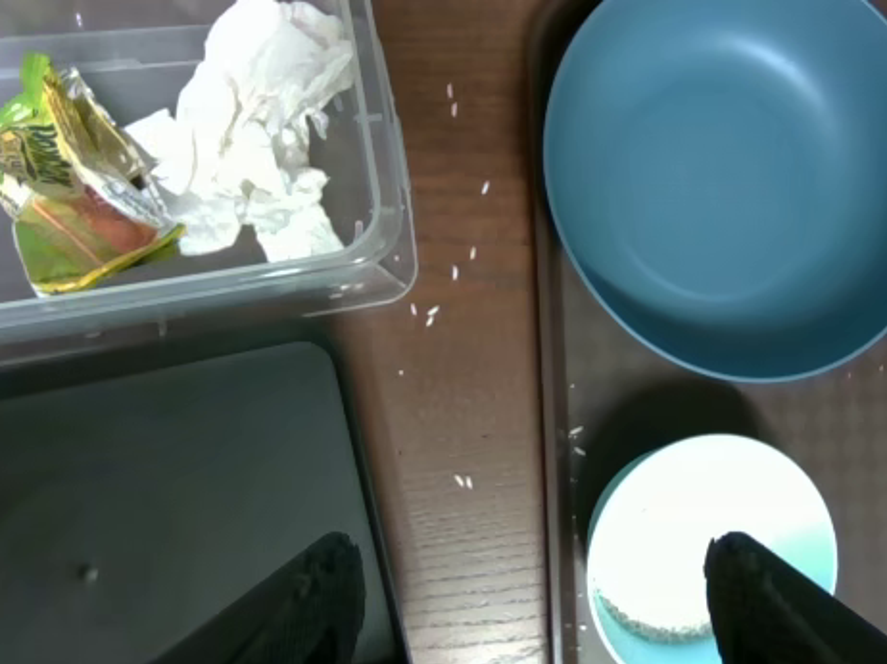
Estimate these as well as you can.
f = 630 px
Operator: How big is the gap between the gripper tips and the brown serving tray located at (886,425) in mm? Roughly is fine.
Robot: about 321 millimeters
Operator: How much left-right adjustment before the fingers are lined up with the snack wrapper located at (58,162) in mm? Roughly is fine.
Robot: 197 millimeters left
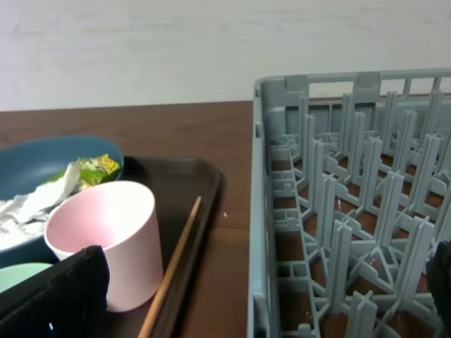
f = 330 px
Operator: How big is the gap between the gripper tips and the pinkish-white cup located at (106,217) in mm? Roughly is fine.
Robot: about 222 millimeters
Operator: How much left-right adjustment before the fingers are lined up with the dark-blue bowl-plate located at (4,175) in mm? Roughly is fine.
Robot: 312 millimeters left
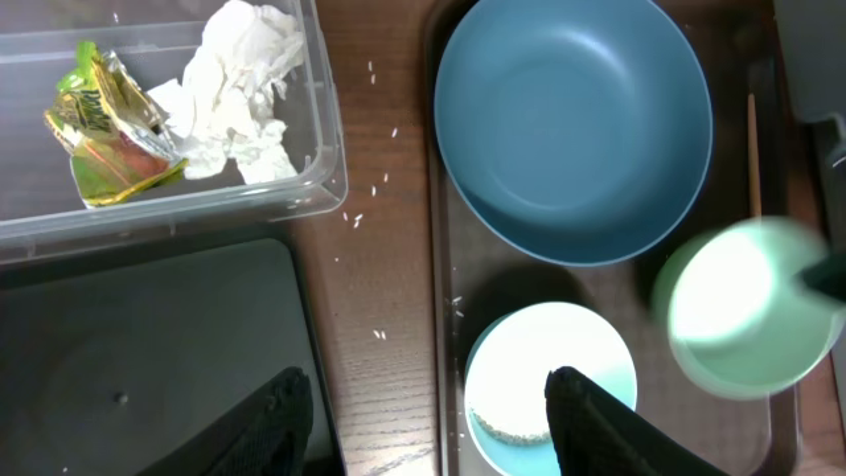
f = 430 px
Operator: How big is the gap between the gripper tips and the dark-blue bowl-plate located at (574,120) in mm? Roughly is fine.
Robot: about 293 millimeters
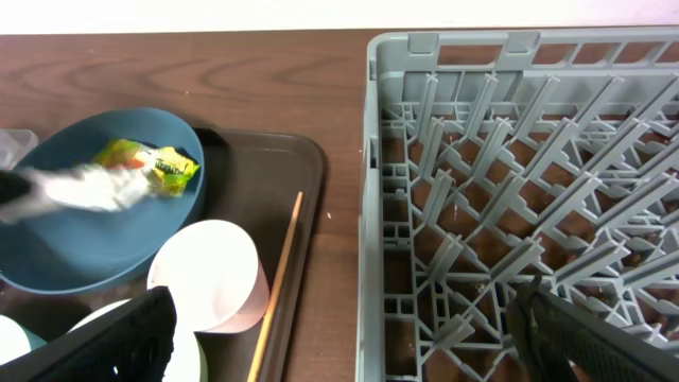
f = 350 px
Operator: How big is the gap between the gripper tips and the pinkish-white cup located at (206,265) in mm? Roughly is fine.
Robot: about 170 millimeters
